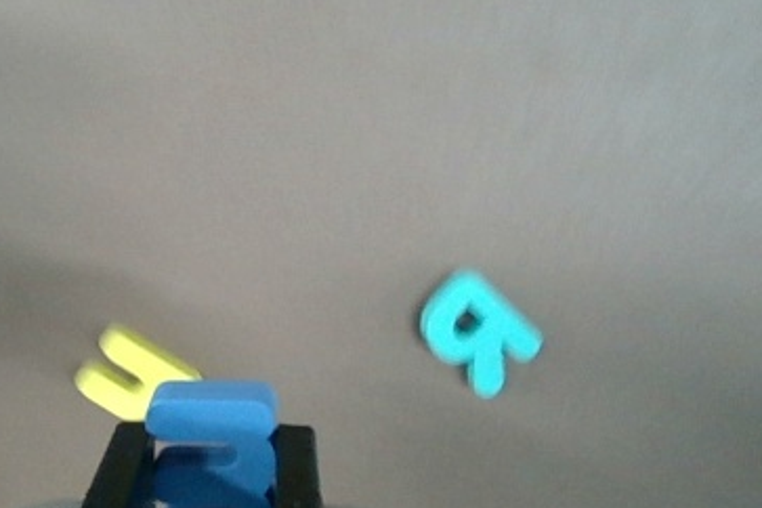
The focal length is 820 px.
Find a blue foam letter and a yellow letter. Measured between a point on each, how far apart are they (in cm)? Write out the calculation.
Blue foam letter: pixel (210, 475), depth ≈ 14.7 cm
Yellow letter: pixel (135, 366), depth ≈ 25.0 cm
Gap in the image plane ≈ 3.0 cm
Depth gap = 25.0 − 14.7 = 10.3 cm
Distance = √(gap in the image plane² + depth gap²) = √(3.0² + 10.3²) = 10.7 cm
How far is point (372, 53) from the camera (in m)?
0.243
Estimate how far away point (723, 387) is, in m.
0.261
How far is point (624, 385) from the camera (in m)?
0.260
